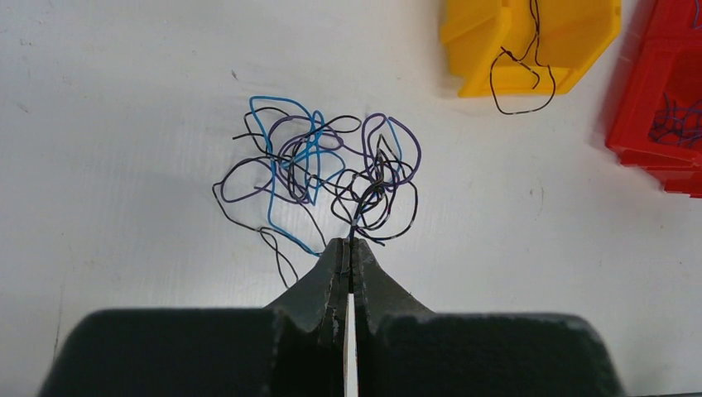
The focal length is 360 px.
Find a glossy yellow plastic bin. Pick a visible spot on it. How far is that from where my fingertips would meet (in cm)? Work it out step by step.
Where the fingertips would meet: at (352, 246), depth ≈ 14.9 cm
Glossy yellow plastic bin: at (488, 25), depth ≈ 25.7 cm
Ahead = object depth − fingertip depth = 25.7 − 14.9 = 10.8 cm
Right of the fingertips ≈ 9.7 cm
Down from the fingertips ≈ -14.6 cm
Total distance = √(ahead² + right² + down²) = √(10.8² + 9.7² + (-14.6)²) = 20.6 cm
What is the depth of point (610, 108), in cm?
39.5
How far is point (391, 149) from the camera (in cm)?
30.9
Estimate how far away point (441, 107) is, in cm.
32.2
